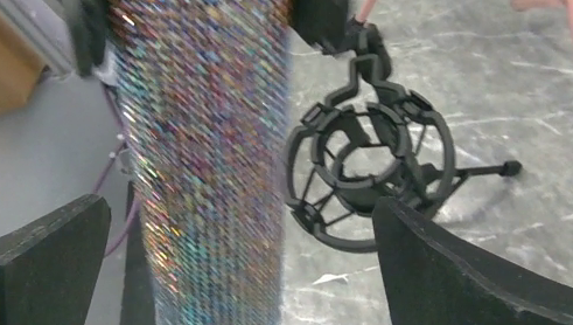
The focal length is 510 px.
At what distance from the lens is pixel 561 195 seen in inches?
18.55

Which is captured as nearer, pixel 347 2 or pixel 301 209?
pixel 347 2

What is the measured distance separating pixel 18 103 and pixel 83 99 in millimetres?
145

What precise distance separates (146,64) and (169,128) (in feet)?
0.046

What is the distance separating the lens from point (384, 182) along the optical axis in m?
0.264

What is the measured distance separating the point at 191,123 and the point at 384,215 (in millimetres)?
67

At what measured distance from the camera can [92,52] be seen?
8.5cm

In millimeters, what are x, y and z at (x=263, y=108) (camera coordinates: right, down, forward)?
(-5, -11, 104)

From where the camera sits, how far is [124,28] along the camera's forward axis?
0.289 ft

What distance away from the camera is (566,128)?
50.7 centimetres

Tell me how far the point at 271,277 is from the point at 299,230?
41.5 centimetres

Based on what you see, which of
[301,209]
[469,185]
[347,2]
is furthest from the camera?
[469,185]

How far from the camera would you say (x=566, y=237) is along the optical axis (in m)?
0.449

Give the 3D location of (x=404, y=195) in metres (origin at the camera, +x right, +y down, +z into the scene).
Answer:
(0.060, 0.017, 0.265)

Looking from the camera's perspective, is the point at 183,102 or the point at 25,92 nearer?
the point at 183,102

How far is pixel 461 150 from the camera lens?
533 mm

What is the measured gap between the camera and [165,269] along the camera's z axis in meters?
0.125

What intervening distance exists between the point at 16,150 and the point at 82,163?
171mm

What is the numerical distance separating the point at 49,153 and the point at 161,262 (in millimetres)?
738

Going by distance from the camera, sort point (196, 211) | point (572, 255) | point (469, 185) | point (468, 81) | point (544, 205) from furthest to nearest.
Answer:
point (468, 81)
point (469, 185)
point (544, 205)
point (572, 255)
point (196, 211)

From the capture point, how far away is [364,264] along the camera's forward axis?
1.635 feet

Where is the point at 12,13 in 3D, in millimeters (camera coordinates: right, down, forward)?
(-460, -249, 810)

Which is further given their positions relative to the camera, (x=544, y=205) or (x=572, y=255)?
(x=544, y=205)
